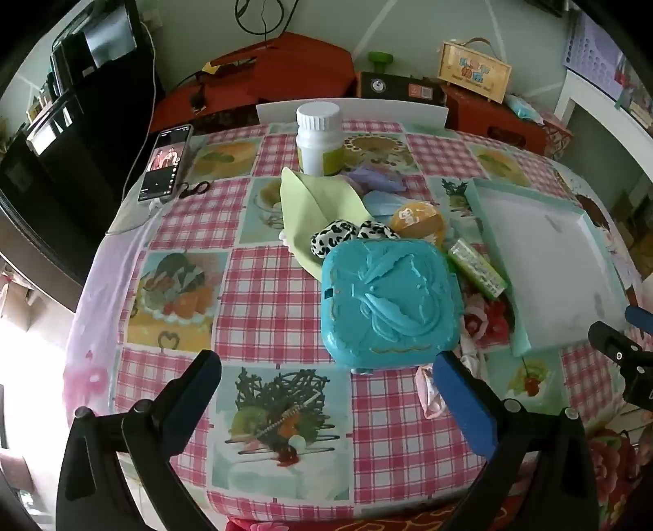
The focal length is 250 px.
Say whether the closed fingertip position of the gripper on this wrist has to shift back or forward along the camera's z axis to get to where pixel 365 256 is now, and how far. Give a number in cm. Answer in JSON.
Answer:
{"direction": "forward", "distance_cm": 1.9}

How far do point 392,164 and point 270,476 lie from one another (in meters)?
0.394

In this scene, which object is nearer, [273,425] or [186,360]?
[273,425]

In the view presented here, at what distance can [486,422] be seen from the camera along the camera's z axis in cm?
5.6

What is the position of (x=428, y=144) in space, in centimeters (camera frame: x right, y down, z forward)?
(17.6, -23.2, 35.7)

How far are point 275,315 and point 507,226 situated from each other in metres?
0.307

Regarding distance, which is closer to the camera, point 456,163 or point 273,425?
point 273,425

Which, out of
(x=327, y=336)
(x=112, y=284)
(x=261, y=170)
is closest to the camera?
(x=327, y=336)

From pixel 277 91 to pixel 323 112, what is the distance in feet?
0.893

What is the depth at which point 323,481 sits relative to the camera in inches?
5.78

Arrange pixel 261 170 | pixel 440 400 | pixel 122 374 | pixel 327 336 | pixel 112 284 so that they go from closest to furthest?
pixel 327 336 → pixel 440 400 → pixel 122 374 → pixel 112 284 → pixel 261 170

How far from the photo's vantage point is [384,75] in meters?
0.357

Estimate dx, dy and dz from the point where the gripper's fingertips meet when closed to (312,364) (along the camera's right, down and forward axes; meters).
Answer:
(-0.011, 0.035, 0.071)

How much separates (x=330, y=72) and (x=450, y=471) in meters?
0.603

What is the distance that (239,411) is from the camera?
7.05 inches

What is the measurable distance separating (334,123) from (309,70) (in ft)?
0.852

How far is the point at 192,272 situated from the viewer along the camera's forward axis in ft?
0.804

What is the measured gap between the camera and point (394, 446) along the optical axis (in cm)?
15.9

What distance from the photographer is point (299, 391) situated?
19.0 cm

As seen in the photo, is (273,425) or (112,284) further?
(112,284)

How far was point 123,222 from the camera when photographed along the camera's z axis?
11.61 inches

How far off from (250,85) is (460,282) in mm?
510

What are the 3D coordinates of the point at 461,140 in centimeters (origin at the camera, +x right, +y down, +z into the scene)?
(25.7, -26.5, 37.0)

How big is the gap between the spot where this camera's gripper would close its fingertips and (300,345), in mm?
84

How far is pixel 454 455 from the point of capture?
14.8 cm

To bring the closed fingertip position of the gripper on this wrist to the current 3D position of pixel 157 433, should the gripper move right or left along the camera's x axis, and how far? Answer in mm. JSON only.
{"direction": "left", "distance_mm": 50}

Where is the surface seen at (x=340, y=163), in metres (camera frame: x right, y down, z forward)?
(0.019, -0.146, 0.289)
